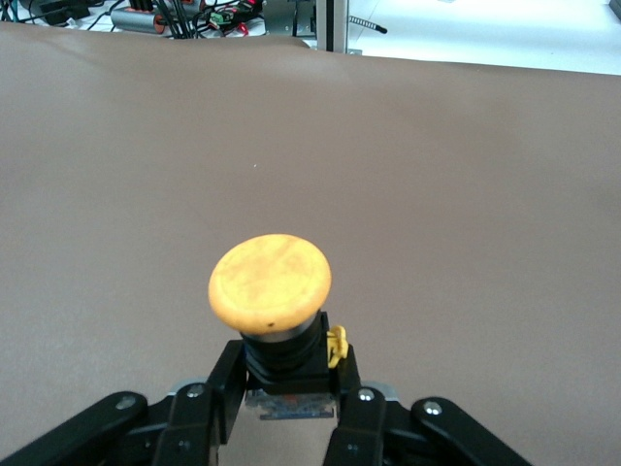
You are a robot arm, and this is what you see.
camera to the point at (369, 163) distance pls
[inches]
Its depth is about 14.9 inches.
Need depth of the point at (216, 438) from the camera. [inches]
I'd say 4.6 inches.
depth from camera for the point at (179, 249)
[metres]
0.310 metres.
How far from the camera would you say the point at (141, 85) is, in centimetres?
It's about 51.0 centimetres away.
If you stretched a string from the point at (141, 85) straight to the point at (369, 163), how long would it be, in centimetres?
About 34.6 centimetres.
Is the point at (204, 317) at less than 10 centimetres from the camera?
nope
